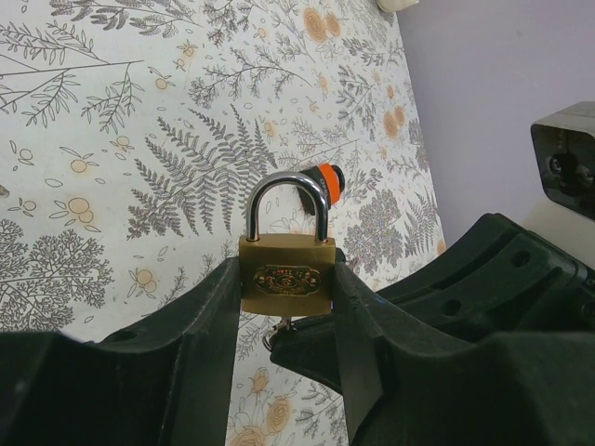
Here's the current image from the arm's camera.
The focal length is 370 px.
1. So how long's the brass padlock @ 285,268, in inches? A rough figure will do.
2 inches
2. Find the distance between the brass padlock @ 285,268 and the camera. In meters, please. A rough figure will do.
0.14 meters
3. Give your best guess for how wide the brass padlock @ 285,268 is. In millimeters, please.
36 millimeters
